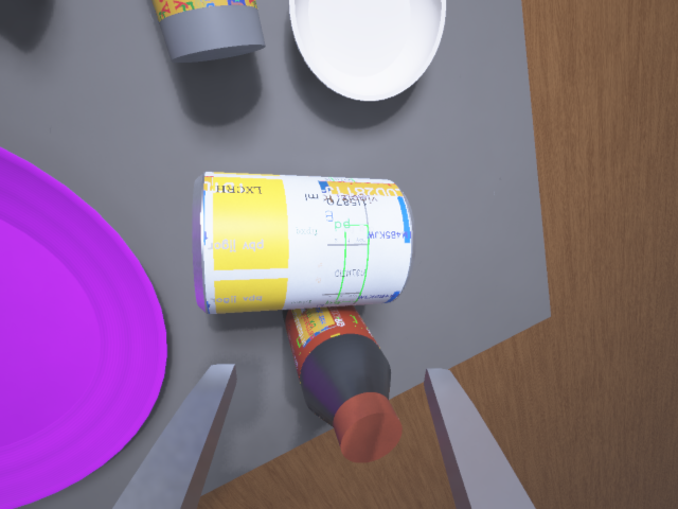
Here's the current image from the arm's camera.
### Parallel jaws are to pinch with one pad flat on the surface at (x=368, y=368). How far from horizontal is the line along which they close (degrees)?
27

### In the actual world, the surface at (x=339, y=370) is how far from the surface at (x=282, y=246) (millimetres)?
68

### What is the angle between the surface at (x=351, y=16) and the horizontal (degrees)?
0

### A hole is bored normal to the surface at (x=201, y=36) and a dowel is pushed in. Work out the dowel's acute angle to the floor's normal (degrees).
15

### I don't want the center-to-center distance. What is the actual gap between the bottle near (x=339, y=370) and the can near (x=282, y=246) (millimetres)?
4

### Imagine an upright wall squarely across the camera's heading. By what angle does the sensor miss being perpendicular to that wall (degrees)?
27

